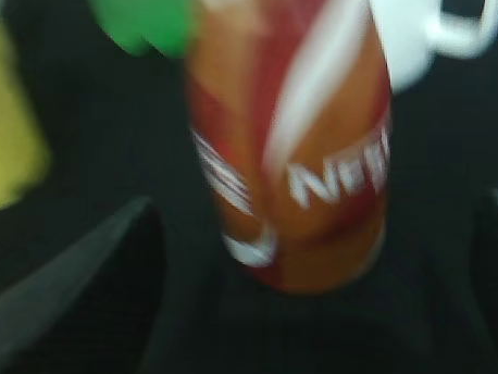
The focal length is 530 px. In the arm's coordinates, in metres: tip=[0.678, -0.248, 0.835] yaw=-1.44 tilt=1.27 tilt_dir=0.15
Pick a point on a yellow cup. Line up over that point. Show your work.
Yellow cup: pixel (12, 159)
Where the gripper would land: (327, 334)
Offset right in the image ≈ -0.109 m
Offset up in the image ≈ 0.062 m
Image right, in the arm's axes = (cos(yaw), sin(yaw)) = (cos(-1.44), sin(-1.44)) = (0.130, -0.991)
Image up, in the arm's axes = (-sin(yaw), cos(yaw)) = (0.991, 0.130)
Move = offset right · image right + offset up · image up = -0.109 · (0.130, -0.991) + 0.062 · (0.991, 0.130) = (0.047, 0.116) m
New position = tip + move = (0.678, -0.248) + (0.047, 0.116) = (0.725, -0.132) m
Distance to move = √(0.047² + 0.116²) = 0.125 m
Lined up before the move (within 0.02 m)? 0.125 ≥ 0.02, so no
